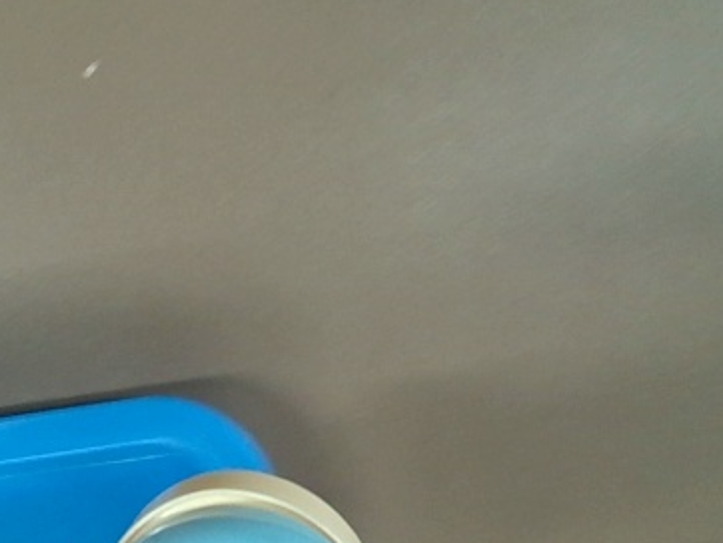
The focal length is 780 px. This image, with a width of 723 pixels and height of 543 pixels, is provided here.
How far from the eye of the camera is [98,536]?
9.87 inches

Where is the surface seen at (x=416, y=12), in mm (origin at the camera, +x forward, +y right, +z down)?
(259, 17, -84)

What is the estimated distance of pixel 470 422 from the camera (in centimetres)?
26.4

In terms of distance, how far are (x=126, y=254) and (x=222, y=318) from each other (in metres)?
0.038

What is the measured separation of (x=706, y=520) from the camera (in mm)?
273

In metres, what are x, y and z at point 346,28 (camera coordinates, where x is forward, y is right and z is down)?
(0.256, -0.005, -0.079)

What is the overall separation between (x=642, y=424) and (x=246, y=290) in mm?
142

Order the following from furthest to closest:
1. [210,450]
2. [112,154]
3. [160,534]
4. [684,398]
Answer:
[684,398], [112,154], [210,450], [160,534]

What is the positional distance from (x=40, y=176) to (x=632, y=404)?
213 millimetres

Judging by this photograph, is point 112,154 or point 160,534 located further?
point 112,154

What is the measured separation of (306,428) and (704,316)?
5.47 inches

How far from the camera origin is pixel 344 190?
258mm

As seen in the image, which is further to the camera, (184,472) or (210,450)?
(184,472)

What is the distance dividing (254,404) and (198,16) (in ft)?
0.423

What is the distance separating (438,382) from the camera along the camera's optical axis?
263mm

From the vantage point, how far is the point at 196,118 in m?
0.252

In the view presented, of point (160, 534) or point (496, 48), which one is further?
point (496, 48)

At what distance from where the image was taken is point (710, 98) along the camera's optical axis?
0.883 feet

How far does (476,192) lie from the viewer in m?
0.262

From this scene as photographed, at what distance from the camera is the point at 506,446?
0.266 m

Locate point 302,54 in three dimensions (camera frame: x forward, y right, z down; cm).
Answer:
(25.5, -2.0, -7.0)

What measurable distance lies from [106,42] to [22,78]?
30mm

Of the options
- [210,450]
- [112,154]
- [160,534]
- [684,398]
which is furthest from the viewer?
[684,398]
